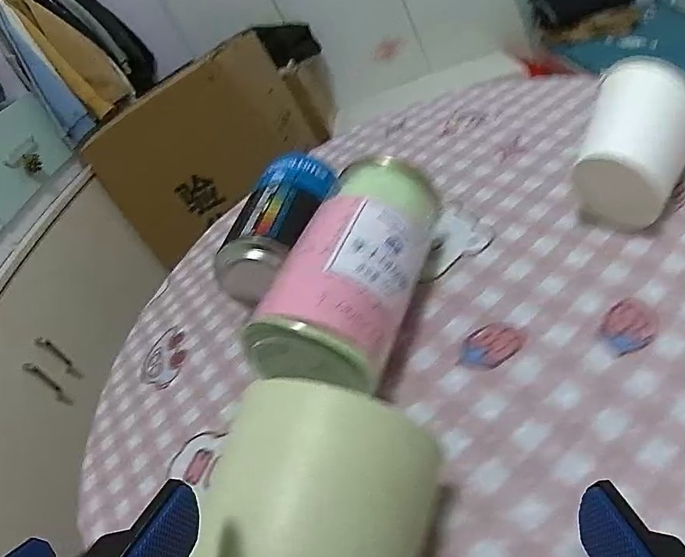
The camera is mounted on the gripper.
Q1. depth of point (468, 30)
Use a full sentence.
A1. From the look of it, point (468, 30) is 151.4 cm from the camera.

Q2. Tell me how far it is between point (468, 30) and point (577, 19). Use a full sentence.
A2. The distance separating point (468, 30) and point (577, 19) is roughly 41.7 cm.

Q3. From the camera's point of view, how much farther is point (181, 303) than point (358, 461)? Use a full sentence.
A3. Measured from the camera, point (181, 303) sits behind point (358, 461) by 27.8 cm.

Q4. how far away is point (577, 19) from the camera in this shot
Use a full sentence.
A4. From the viewpoint of this photo, point (577, 19) is 120.0 cm away.

